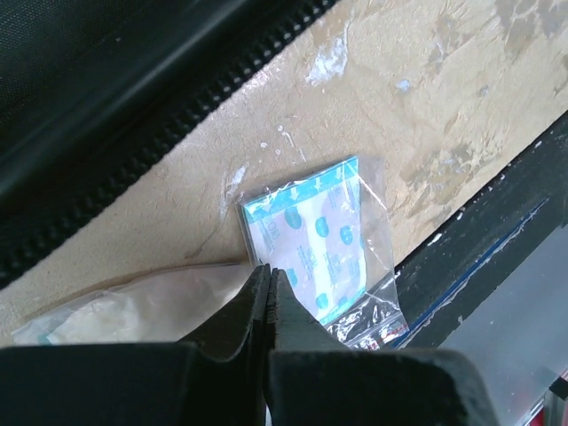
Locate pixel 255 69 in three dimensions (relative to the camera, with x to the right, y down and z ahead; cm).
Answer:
(-1.3, -5.3, 12.5)

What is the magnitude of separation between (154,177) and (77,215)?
0.094ft

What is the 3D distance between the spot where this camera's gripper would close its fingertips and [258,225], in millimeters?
21

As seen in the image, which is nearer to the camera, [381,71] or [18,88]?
[18,88]

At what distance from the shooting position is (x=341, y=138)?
0.540 feet

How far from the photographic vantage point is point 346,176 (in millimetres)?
172

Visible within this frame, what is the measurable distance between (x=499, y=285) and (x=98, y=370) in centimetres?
34.8

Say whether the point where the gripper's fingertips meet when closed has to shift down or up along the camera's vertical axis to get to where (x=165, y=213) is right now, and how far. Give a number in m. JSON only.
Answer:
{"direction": "up", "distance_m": 0.025}

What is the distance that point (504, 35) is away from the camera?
7.69 inches

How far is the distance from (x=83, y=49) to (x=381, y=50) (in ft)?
0.39

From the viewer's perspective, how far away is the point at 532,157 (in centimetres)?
25.9

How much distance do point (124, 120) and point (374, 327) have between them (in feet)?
0.62

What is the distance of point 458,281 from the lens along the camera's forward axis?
0.882 ft

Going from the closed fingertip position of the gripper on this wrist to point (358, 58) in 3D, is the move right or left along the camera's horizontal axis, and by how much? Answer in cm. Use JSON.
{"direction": "right", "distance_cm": 3.8}

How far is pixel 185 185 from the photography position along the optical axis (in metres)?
0.14

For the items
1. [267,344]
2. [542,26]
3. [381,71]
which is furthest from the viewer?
[542,26]

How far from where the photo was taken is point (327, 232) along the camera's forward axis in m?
0.18

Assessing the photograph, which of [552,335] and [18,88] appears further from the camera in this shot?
[552,335]

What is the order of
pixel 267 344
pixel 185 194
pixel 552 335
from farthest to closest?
pixel 552 335 > pixel 185 194 > pixel 267 344

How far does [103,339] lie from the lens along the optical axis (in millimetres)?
135

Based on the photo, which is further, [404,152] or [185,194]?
[404,152]

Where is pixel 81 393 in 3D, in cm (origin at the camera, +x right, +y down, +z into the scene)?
(-1.9, 1.6, 3.1)

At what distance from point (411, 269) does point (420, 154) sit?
0.08 m

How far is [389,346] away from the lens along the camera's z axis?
0.24m

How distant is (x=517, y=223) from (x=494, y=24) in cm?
16.6

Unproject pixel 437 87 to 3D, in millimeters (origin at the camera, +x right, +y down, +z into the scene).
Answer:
(80, -69, 184)

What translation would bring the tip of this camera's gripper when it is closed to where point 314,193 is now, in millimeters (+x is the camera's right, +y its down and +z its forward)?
(20, -35, 16)
